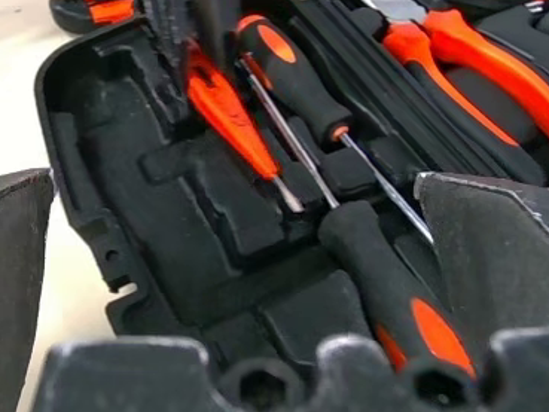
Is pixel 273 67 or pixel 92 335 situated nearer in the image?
pixel 92 335

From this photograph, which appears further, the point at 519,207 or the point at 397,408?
the point at 519,207

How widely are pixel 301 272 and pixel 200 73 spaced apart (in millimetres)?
99

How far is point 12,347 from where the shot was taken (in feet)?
0.240

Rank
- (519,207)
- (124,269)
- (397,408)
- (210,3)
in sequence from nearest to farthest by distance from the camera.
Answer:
(397,408) → (519,207) → (124,269) → (210,3)

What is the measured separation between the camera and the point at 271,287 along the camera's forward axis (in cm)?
22.5

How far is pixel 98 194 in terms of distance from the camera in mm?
232

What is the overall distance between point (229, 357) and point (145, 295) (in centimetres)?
3.6

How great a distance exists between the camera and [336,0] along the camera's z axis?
28.7 cm

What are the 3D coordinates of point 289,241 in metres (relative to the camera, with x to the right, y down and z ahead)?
(0.005, 0.013, 0.232)

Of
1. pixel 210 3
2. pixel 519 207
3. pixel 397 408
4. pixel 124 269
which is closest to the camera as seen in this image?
pixel 397 408

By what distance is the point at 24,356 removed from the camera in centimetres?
7.8

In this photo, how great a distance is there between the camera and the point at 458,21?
281 mm

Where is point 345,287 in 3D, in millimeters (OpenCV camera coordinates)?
(24, 28, 213)

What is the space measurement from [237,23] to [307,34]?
43mm

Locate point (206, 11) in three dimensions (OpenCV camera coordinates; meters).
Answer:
(-0.029, -0.083, 0.246)

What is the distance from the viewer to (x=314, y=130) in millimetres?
256

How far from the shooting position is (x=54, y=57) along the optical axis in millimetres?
261

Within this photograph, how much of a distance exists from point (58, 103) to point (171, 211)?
3.05 inches

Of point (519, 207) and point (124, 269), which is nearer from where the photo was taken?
point (519, 207)

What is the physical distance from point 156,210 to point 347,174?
79 millimetres

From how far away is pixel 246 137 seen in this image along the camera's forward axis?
0.241 metres

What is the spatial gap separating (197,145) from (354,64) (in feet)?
0.259
